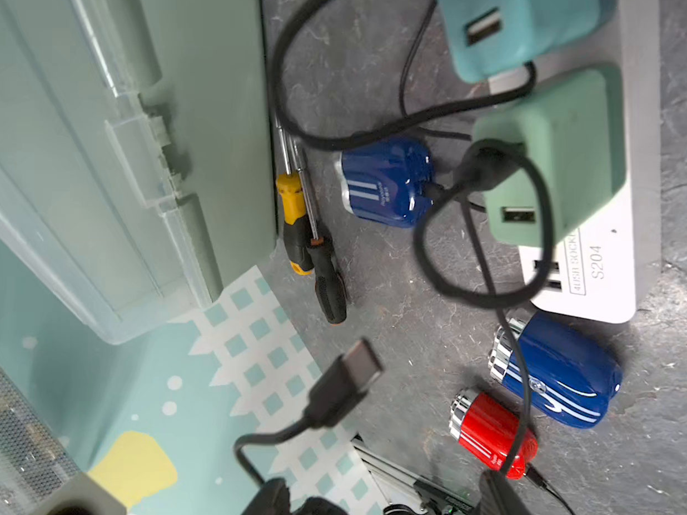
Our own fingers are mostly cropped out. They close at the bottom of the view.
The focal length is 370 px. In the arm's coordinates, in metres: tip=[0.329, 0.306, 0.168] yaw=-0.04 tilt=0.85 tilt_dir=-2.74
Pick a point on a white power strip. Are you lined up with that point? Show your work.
White power strip: pixel (607, 258)
Going straight down, the gripper lands at: (600, 268)
Gap right in the picture ≈ 0.000 m
Gap up in the picture ≈ 0.006 m
Picture right, in the arm's axes = (cos(yaw), sin(yaw)) = (cos(-0.04), sin(-0.04)) = (0.999, -0.040)
Picture up, in the arm's axes = (-sin(yaw), cos(yaw)) = (0.040, 0.999)
Move = gap right × picture right + gap up × picture up = 0.000 × (0.999, -0.040) + 0.006 × (0.040, 0.999) = (0.000, 0.006) m
New position = tip + move = (0.329, 0.306) + (0.000, 0.006) = (0.329, 0.312) m
Length of the move = √(0.000² + 0.006²) = 0.006 m
Lined up (within 0.02 m)? 0.006 < 0.02, so yes
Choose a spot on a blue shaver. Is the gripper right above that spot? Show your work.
Blue shaver: pixel (384, 172)
Going straight down, the gripper lands at: (600, 268)
Gap right in the picture ≈ -0.130 m
Gap up in the picture ≈ -0.008 m, after correcting for the viewing angle (in raw pixels, the point is above the landing spot)
Picture right, in the arm's axes = (cos(yaw), sin(yaw)) = (cos(-0.04), sin(-0.04)) = (0.999, -0.040)
Picture up, in the arm's axes = (-sin(yaw), cos(yaw)) = (0.040, 0.999)
Move = gap right × picture right + gap up × picture up = -0.130 × (0.999, -0.040) + (-0.008) × (0.040, 0.999) = (-0.130, -0.003) m
New position = tip + move = (0.329, 0.306) + (-0.130, -0.003) = (0.199, 0.303) m
Length of the move = √((-0.130)² + (-0.003)²) = 0.130 m
Lined up (within 0.02 m)? 0.130 ≥ 0.02, so no
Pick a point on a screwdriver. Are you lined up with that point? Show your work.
Screwdriver: pixel (321, 250)
Going straight down, the gripper lands at: (600, 268)
Gap right in the picture ≈ -0.234 m
Gap up in the picture ≈ -0.132 m, after correcting for the viewing angle (in raw pixels, the point is above the landing spot)
Picture right, in the arm's axes = (cos(yaw), sin(yaw)) = (cos(-0.04), sin(-0.04)) = (0.999, -0.040)
Picture up, in the arm's axes = (-sin(yaw), cos(yaw)) = (0.040, 0.999)
Move = gap right × picture right + gap up × picture up = -0.234 × (0.999, -0.040) + (-0.132) × (0.040, 0.999) = (-0.239, -0.123) m
New position = tip + move = (0.329, 0.306) + (-0.239, -0.123) = (0.090, 0.183) m
Length of the move = √((-0.239)² + (-0.123)²) = 0.269 m
Lined up (within 0.02 m)? 0.269 ≥ 0.02, so no
